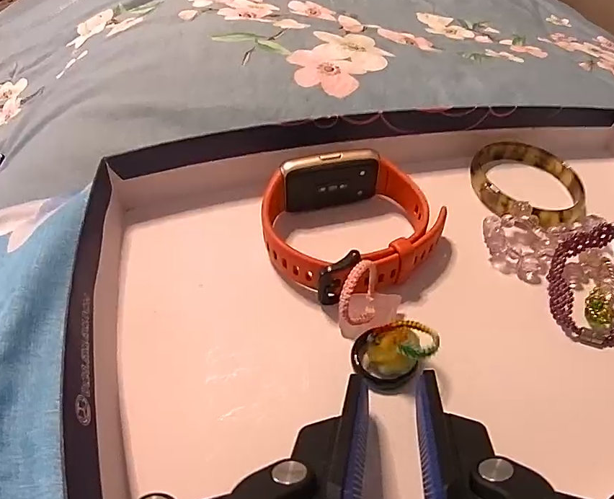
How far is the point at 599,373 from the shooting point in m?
0.133

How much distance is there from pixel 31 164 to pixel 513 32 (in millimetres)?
769

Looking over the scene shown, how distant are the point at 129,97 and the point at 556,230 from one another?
0.372 metres

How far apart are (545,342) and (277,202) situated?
11.8 cm

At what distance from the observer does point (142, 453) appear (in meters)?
0.123

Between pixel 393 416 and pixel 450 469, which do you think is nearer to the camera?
pixel 450 469

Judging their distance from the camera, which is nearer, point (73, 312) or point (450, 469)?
point (450, 469)

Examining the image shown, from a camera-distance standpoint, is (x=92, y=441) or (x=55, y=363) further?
(x=55, y=363)

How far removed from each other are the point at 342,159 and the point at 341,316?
68 mm

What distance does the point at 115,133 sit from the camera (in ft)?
1.162

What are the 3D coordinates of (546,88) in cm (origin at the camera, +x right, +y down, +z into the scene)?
(28.7, -20.6, 46.6)

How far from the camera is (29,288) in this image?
16.1cm

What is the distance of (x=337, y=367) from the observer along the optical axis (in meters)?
0.143

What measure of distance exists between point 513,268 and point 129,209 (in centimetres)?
17.0

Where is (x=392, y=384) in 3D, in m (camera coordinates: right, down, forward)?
(0.026, 0.043, 0.135)

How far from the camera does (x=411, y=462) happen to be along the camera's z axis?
0.119 metres

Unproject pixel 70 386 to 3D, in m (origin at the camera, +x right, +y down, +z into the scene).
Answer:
(-0.069, 0.036, 0.109)

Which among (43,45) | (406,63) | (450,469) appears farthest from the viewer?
(43,45)

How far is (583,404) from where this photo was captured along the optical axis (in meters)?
0.126

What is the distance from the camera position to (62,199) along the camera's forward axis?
20.9 cm

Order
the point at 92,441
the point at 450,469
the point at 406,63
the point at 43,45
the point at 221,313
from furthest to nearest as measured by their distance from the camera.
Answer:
1. the point at 43,45
2. the point at 406,63
3. the point at 221,313
4. the point at 92,441
5. the point at 450,469

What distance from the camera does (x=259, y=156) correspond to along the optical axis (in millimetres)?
196

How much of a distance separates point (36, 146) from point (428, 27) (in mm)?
621
